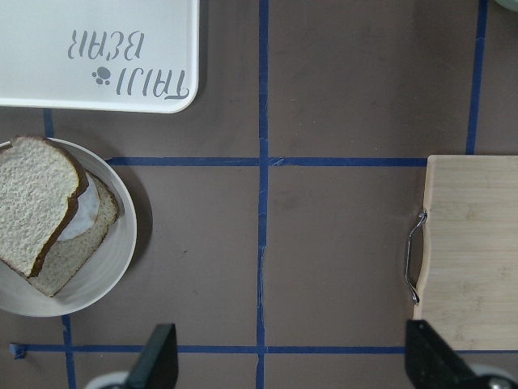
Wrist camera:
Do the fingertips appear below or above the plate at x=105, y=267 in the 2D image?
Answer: below
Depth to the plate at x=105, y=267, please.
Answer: 44 centimetres
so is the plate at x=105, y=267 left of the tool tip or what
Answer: yes
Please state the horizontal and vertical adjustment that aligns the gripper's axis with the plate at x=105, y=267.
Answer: 19 centimetres left, 5 centimetres down
